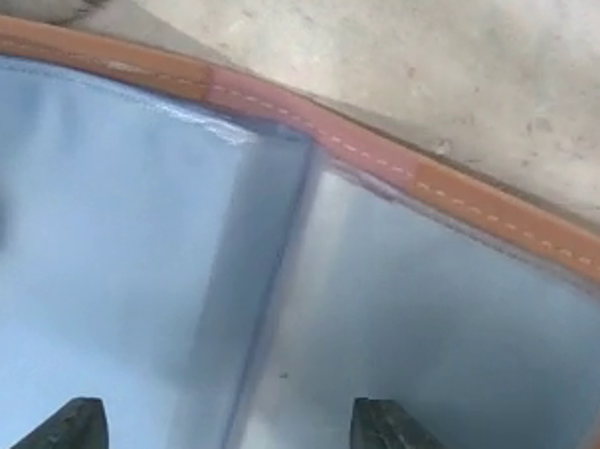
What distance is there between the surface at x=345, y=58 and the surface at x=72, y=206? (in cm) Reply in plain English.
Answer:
Around 5.4 cm.
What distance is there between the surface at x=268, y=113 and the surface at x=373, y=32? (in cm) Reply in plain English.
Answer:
Around 2.3 cm.
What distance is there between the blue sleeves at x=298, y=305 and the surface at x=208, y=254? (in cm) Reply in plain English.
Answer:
Around 2.0 cm.
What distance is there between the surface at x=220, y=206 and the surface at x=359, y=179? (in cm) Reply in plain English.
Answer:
Around 2.4 cm.
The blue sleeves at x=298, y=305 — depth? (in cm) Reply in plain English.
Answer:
About 15.9 cm from the camera.
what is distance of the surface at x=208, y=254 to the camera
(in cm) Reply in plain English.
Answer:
Looks like 15.2 cm.
